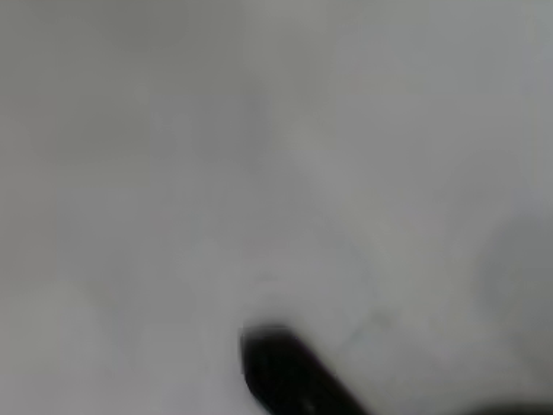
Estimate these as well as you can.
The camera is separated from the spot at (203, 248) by 237 millimetres.
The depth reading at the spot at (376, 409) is 232 millimetres.
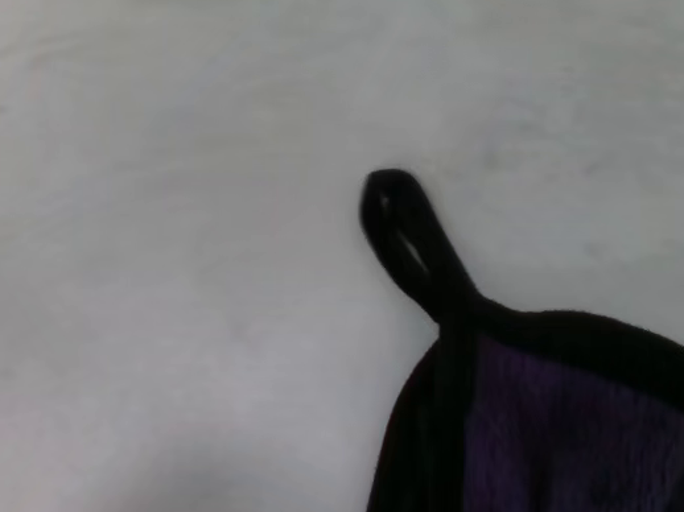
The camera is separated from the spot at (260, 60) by 256 millimetres.
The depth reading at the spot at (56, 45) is 260 millimetres.
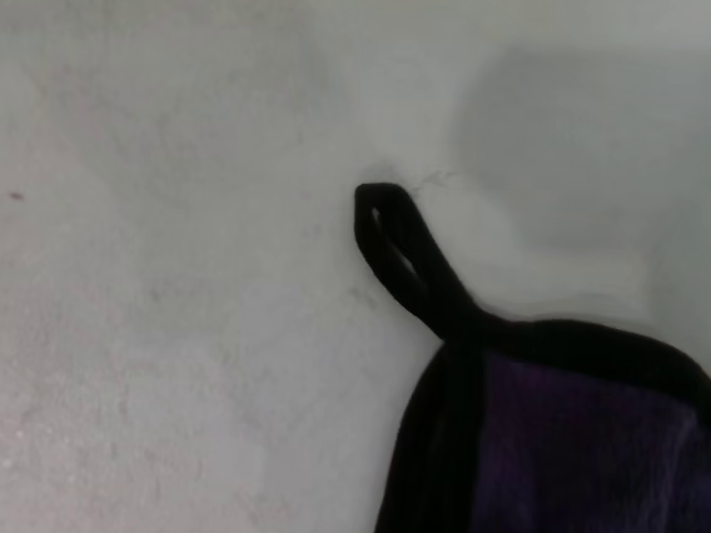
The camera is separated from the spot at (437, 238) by 198 millimetres.
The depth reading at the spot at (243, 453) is 203 millimetres.
